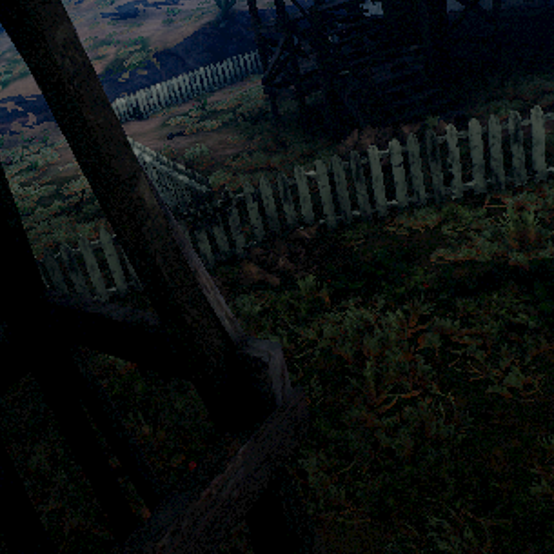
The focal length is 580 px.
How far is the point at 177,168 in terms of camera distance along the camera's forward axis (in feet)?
30.8

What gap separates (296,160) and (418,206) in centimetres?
356

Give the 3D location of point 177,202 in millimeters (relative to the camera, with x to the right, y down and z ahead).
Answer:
(-1858, -1382, 10337)

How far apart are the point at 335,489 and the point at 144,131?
617 inches

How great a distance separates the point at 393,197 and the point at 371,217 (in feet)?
2.91

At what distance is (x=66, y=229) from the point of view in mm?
10626

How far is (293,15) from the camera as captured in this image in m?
12.8

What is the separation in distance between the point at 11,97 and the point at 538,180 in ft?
77.8

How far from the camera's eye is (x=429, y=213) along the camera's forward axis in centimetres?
818

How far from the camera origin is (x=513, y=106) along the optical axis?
36.4 feet

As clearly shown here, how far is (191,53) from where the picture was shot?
2393 centimetres

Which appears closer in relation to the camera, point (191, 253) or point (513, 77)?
point (191, 253)

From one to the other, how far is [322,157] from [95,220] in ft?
14.5

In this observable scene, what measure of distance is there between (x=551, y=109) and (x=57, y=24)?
11.0 metres

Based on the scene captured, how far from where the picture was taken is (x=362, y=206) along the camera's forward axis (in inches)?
325

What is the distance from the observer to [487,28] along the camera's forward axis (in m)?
16.5

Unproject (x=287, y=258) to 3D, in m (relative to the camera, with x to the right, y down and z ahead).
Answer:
(0.08, -0.26, 7.46)

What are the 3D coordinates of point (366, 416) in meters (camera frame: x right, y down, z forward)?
(0.65, 1.09, 4.95)

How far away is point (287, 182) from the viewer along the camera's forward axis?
7850mm
